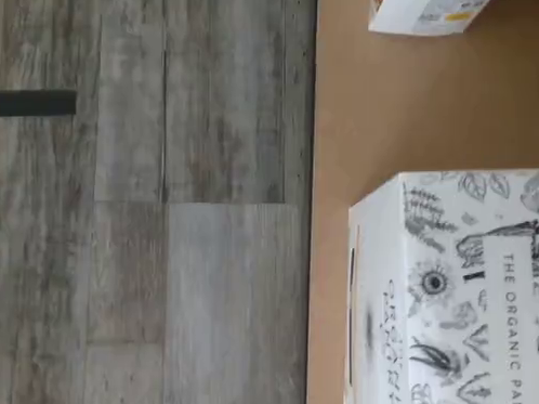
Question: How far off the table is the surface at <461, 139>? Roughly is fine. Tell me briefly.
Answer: Its height is 0mm.

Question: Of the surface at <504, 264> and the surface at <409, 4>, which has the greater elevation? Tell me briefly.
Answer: It's the surface at <504, 264>.

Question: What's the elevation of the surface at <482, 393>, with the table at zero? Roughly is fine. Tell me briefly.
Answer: It's 186mm up.

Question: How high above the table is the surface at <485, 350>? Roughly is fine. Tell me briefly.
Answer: It's 185mm up.

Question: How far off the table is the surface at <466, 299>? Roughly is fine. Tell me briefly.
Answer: Its height is 184mm.

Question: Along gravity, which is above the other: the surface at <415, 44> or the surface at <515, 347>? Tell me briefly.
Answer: The surface at <515, 347> is higher.

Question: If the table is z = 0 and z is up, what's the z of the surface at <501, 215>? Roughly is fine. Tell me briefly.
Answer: It's 183mm up.

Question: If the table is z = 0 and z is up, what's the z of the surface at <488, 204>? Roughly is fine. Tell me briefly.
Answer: Its height is 182mm.

